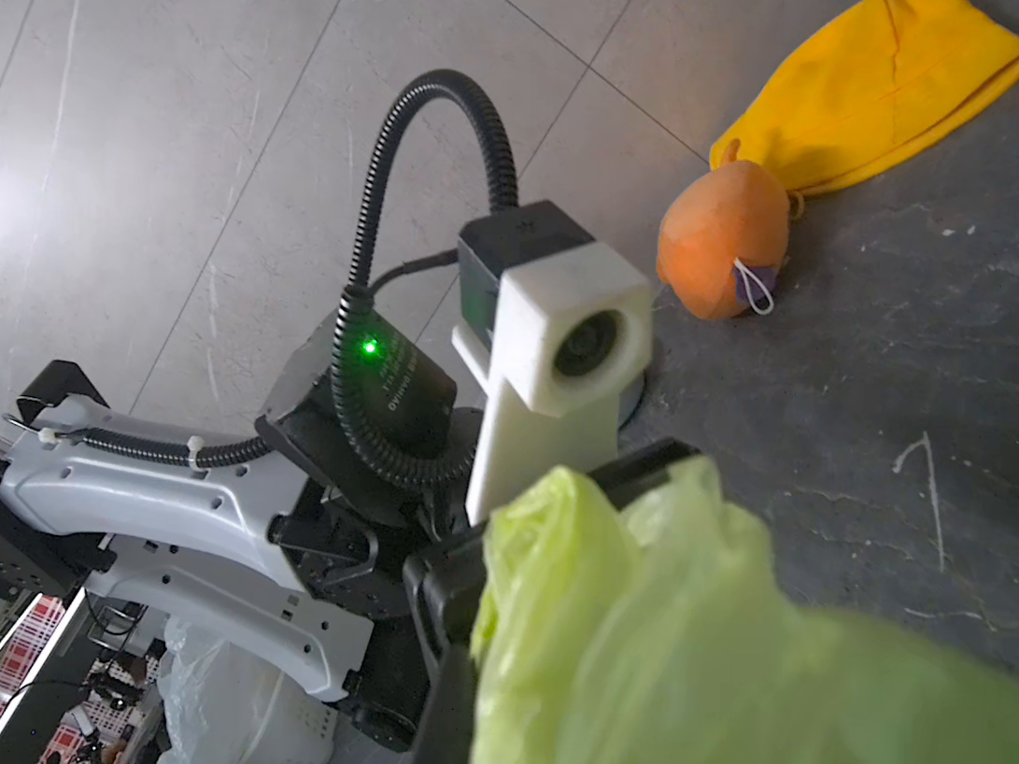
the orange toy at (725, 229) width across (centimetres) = 9.5
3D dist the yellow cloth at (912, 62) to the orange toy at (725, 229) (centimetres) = 18.1
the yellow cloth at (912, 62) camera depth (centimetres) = 46.3
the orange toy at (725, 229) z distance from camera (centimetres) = 46.1
